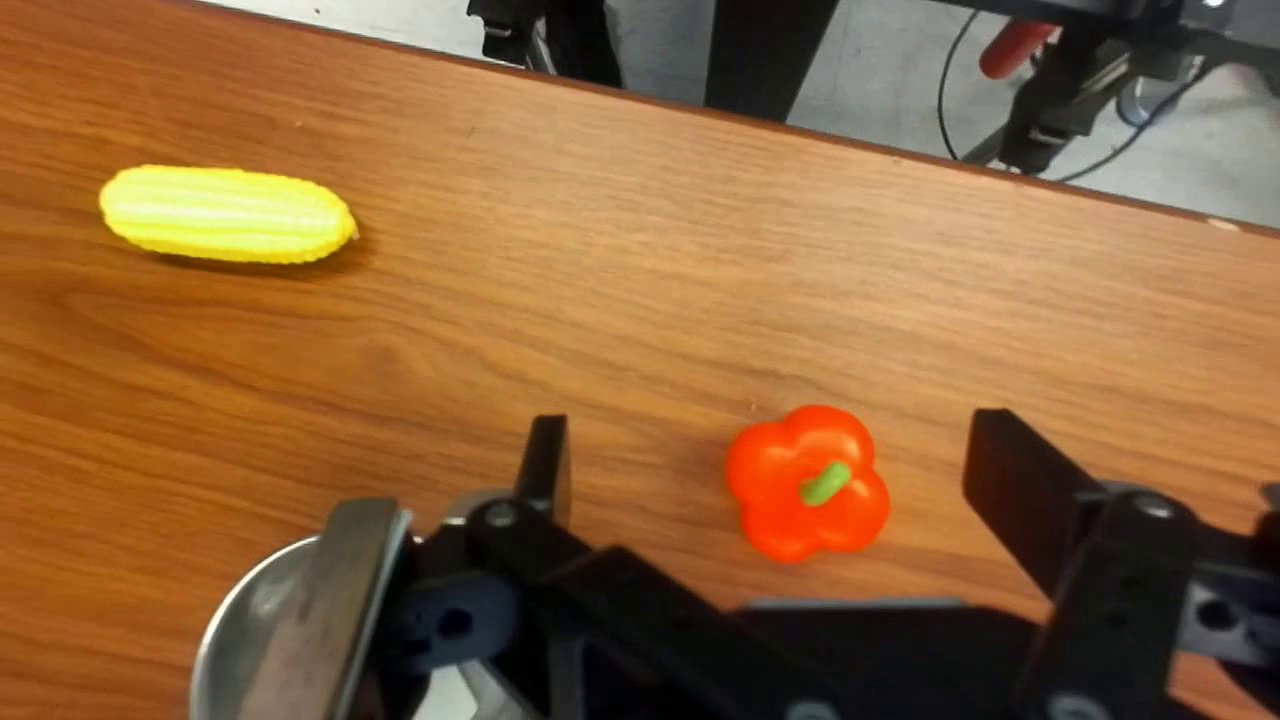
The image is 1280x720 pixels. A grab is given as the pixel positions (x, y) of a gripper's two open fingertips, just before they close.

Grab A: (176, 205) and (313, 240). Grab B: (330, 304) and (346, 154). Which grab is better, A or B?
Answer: B

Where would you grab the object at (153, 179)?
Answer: [[245, 290], [255, 152]]

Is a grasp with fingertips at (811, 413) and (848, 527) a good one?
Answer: No

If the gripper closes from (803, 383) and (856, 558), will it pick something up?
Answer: Yes

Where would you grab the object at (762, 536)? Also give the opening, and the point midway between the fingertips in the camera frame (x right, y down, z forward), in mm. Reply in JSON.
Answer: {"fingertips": [[703, 504], [896, 453]], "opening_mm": 74, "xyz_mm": [59, 44, 274]}

